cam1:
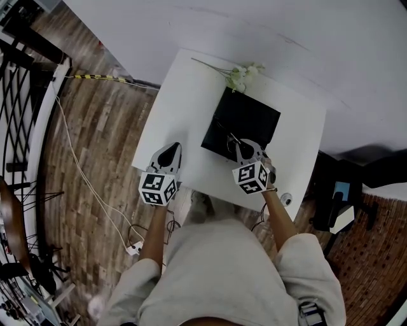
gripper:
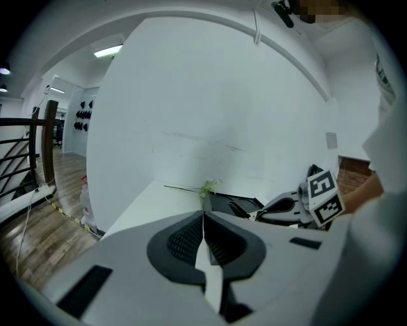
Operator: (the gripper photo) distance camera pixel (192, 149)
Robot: About 0.535 metres
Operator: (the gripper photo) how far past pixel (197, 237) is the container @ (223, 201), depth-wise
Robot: About 0.265 metres
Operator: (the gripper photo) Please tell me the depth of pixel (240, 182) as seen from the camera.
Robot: About 0.609 metres
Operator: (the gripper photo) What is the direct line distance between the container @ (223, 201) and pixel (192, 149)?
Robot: About 0.321 metres
